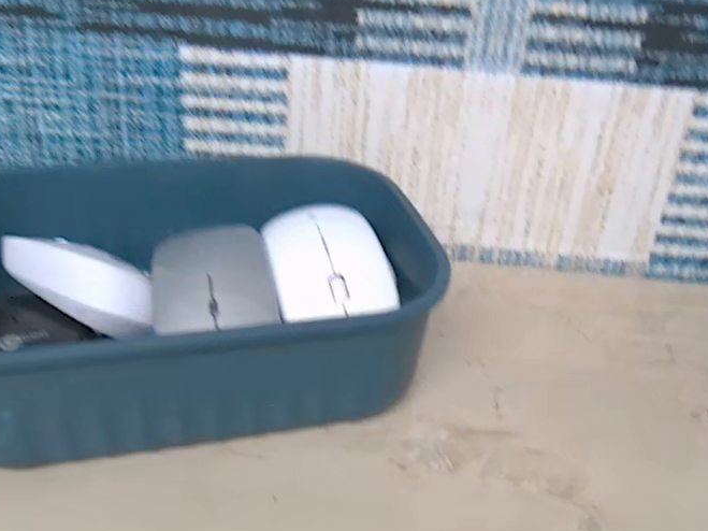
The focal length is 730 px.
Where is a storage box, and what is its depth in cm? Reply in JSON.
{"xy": [111, 393], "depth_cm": 29.7}
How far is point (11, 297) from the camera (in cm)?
38.6
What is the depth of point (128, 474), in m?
0.316
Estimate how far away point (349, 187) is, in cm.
42.0
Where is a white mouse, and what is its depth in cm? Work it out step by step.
Position in the image: (333, 273)
Edge pixels: (273, 277), (383, 249)
Span in the image = √((383 - 273)² + (277 - 249)²) = 114 px
Physical span ≈ 5.6 cm
Distance = focal length · physical span / span in the image = 730 · 5.6 / 114 = 35.9 cm
